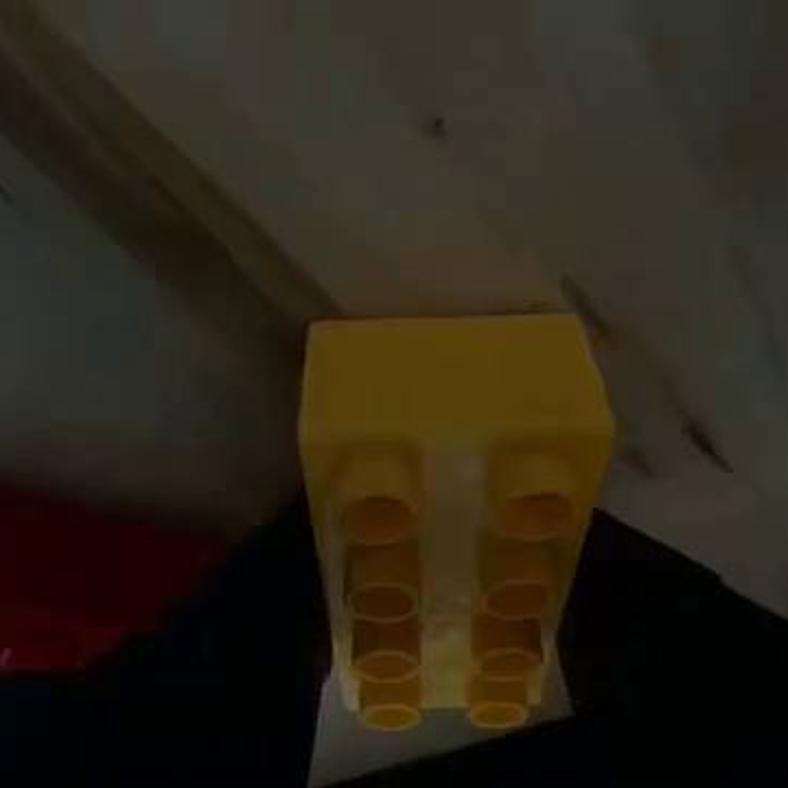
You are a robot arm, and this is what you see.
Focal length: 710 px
If you crop this photo from the top edge downward, is the yellow block at column 456, row 425 the last of the two to be cut away, compared with the red block at column 18, row 578?
[A] yes
[B] no
Answer:
B
Would 'it's to the left of the red block at column 18, row 578' be a correct hint for locating the yellow block at column 456, row 425 in this photo?
[A] no
[B] yes
Answer:
A
To put the red block at column 18, row 578 on the opposite side of the yellow block at column 456, row 425 in the camera's view, should it be moved left or right?
[A] right
[B] left
Answer:
A
